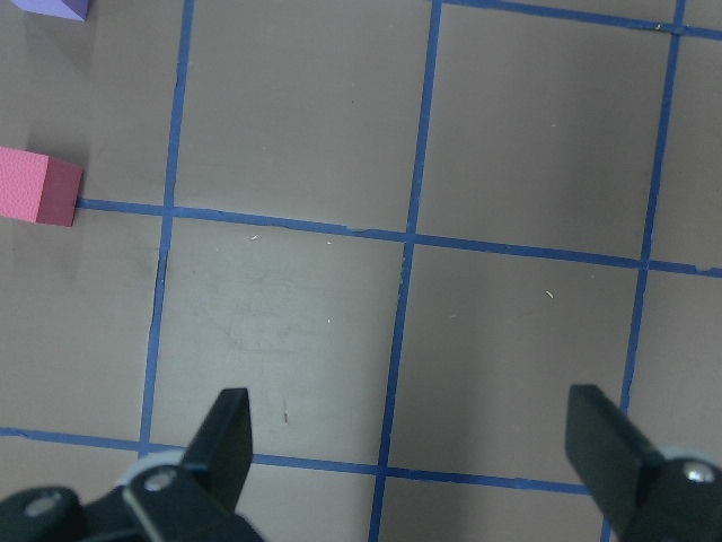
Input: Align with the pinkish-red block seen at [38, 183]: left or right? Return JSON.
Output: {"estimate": "left"}
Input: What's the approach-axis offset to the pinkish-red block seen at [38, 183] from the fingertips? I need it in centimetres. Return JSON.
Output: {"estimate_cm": 30.5}
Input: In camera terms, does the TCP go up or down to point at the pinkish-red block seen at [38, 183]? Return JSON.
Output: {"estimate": "up"}
